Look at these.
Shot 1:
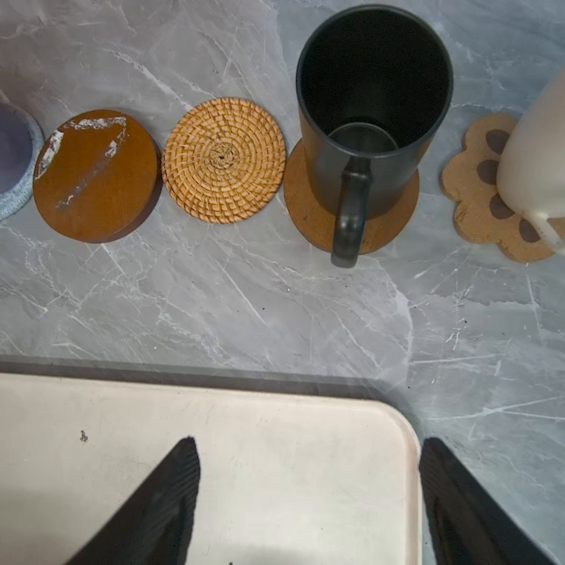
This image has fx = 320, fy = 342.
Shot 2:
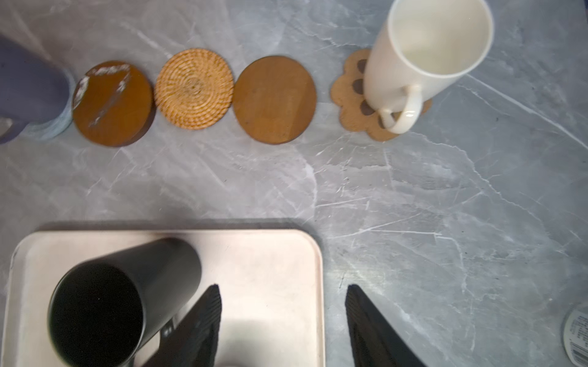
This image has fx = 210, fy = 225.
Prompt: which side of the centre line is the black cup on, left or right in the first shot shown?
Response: right

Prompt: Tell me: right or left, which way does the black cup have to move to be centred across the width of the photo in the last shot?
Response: right

